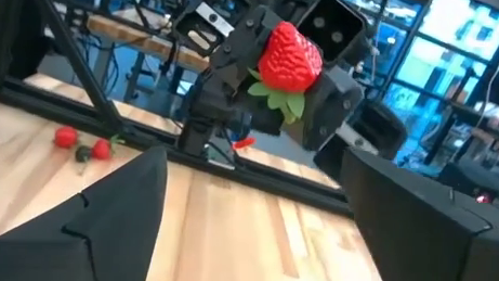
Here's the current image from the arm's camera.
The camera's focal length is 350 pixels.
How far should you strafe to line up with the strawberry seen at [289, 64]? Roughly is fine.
right 0.02 m
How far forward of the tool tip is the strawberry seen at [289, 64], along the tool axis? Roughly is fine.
0.07 m
